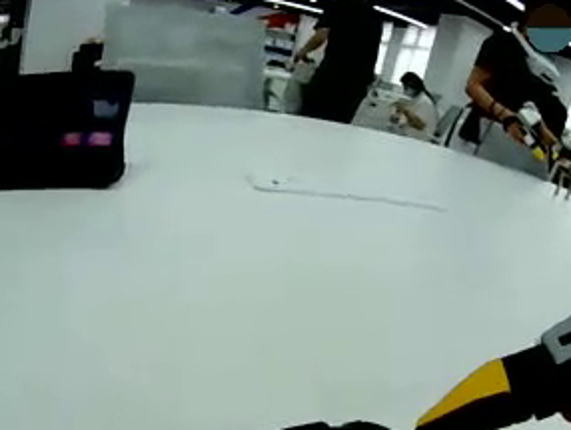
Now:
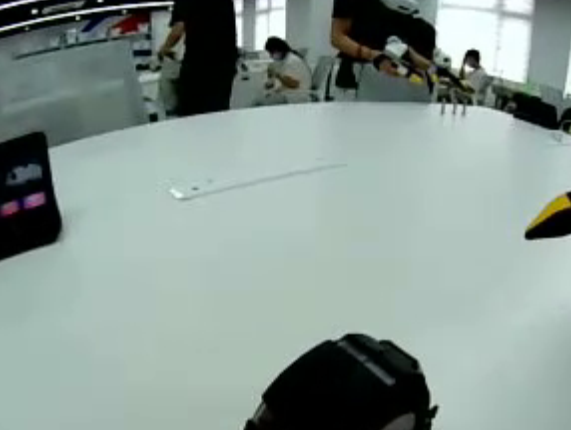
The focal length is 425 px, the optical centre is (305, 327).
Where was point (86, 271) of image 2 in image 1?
[121, 227]
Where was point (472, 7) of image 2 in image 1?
out of view
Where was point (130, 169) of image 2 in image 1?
[220, 145]
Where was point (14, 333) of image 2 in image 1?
[16, 265]
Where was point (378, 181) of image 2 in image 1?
[473, 238]
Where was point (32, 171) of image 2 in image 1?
[113, 109]
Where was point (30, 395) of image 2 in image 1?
out of view
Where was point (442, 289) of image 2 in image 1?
hidden
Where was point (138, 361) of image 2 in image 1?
[120, 344]
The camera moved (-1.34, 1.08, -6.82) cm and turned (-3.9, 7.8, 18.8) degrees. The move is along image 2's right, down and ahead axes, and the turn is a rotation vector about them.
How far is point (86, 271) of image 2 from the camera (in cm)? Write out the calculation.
In image 1: (121, 227)
Lens distortion: too large to triangulate
Estimated depth ≈ 38.0 cm
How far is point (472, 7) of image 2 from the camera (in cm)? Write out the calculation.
In image 1: out of view, so can't triangulate
Estimated depth ≈ 446.2 cm
